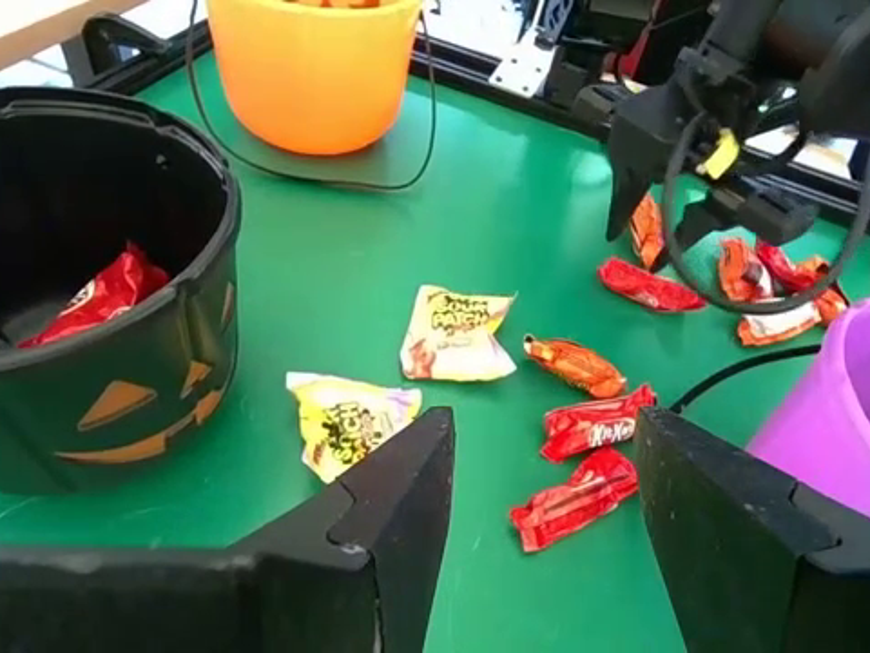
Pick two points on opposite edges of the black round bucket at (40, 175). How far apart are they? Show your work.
True span ≈ 19.4 cm
Edges: (62, 91), (62, 490)
Span in the image = 490 − 91 = 399 px
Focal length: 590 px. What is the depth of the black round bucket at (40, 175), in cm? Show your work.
Depth = focal length × true span / span in the image = 590 × 19.4 / 399 = 28.7 cm
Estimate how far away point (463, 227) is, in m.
0.485
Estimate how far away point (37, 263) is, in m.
0.329
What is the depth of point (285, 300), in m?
0.399
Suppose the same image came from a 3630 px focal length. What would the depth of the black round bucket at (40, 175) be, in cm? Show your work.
Depth = focal length × true span / span in the image = 3630 × 19.4 / 399 = 176.5 cm
